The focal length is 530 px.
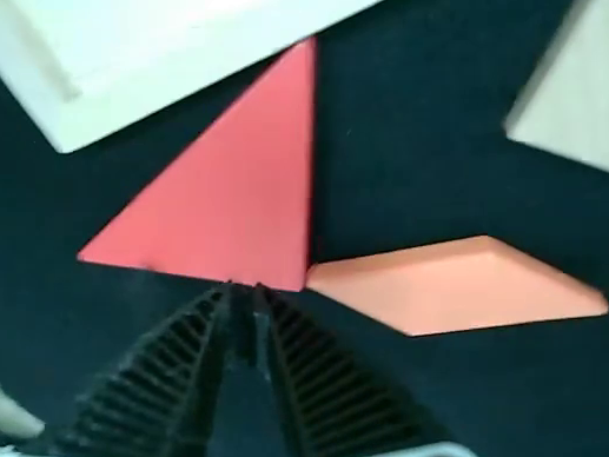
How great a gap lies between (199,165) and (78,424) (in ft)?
0.240

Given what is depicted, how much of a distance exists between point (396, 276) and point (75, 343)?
12.4 cm

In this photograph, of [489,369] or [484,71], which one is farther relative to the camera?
[489,369]

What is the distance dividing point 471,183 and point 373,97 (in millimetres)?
34

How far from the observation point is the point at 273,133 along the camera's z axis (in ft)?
0.431

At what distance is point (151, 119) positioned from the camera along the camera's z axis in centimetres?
13.8

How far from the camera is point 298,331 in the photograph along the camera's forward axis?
0.112m

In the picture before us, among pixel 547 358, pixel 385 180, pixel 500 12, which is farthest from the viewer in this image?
pixel 547 358

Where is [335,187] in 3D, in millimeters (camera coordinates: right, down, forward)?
(8, -11, 144)

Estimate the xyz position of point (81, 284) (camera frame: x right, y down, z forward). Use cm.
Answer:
(-7.5, 1.9, 17.7)

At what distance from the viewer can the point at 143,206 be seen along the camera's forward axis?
0.150 meters

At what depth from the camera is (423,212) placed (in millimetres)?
146

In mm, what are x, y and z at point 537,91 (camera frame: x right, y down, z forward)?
(51, -30, 122)

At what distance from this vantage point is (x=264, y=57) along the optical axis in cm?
12.3

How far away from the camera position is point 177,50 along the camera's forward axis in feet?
0.402

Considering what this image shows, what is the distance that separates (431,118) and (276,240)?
2.05 inches

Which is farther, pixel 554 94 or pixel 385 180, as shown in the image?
pixel 385 180

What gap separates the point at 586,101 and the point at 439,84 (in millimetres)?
31

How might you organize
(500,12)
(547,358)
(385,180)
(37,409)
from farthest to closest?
(37,409) → (547,358) → (385,180) → (500,12)

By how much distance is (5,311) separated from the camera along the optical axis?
190 millimetres

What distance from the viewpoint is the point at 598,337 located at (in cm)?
16.5

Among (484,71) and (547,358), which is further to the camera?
(547,358)

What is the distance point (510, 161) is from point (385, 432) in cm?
7.8
